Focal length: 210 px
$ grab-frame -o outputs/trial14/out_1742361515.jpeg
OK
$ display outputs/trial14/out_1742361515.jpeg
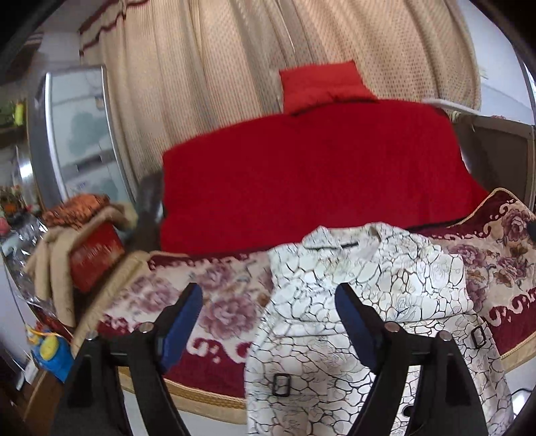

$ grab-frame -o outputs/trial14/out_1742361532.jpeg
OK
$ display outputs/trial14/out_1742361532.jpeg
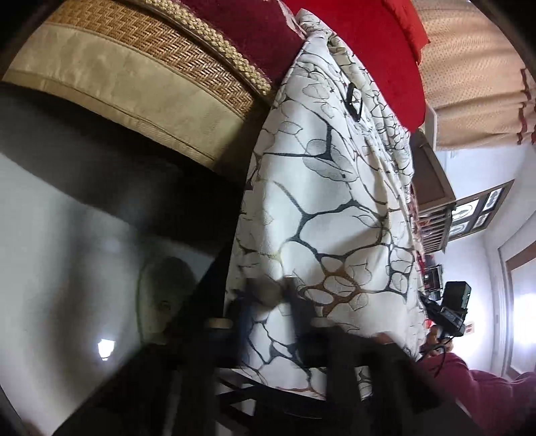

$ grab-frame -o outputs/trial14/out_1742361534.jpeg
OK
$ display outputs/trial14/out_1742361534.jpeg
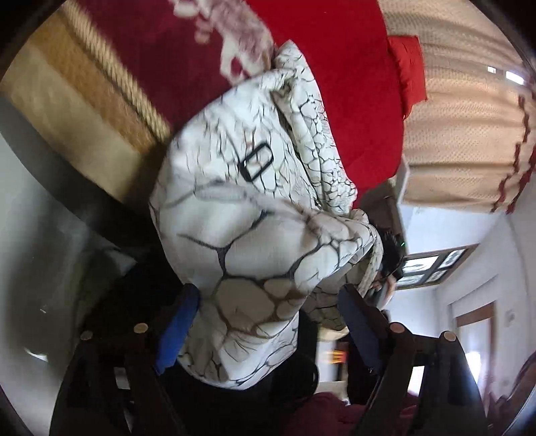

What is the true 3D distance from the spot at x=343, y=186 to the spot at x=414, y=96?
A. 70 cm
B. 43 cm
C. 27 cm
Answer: A
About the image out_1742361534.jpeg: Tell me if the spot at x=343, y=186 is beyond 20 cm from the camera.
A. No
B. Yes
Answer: B
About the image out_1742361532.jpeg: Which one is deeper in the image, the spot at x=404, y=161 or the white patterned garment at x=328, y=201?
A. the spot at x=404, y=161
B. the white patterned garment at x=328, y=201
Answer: A
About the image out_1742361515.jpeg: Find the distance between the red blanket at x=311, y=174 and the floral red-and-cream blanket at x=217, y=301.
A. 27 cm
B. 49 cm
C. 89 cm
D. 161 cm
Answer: B
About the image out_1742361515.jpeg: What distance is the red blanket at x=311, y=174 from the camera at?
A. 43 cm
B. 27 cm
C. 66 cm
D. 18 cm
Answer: C
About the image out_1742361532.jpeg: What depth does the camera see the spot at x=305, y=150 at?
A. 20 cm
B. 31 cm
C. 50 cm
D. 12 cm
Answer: D
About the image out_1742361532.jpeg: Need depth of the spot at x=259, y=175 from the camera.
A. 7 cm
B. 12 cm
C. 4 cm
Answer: B
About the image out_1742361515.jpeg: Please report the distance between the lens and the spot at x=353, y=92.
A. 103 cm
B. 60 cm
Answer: B
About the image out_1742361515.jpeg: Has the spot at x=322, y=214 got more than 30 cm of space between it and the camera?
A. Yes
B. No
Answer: A
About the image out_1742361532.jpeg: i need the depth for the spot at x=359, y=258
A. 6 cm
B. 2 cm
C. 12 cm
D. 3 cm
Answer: C
